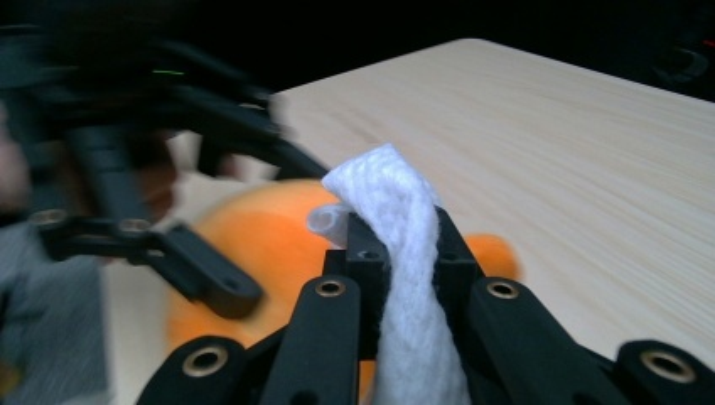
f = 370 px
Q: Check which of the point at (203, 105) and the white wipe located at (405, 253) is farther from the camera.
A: point at (203, 105)
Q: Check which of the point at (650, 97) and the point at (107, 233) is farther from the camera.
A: point at (650, 97)
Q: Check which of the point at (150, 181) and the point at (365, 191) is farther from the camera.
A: point at (150, 181)
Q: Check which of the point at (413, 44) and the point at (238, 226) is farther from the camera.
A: point at (413, 44)
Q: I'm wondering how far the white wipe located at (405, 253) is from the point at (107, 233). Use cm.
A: 10.0
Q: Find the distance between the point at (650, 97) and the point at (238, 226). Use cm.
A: 49.9
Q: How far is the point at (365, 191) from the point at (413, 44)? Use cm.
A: 82.4
